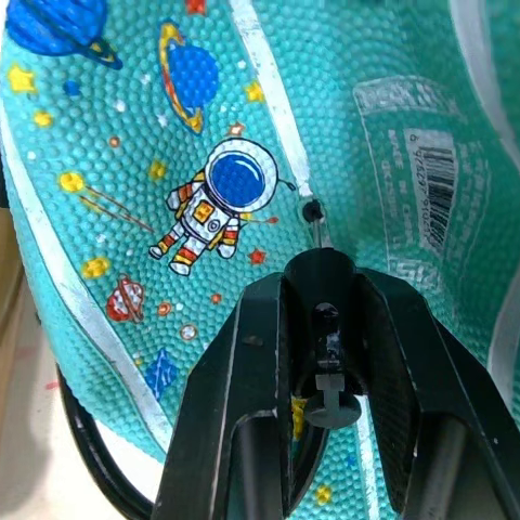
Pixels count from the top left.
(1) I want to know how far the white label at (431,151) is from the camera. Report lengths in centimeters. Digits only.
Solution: 9.1
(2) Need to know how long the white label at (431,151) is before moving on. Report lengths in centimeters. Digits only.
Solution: 2.6
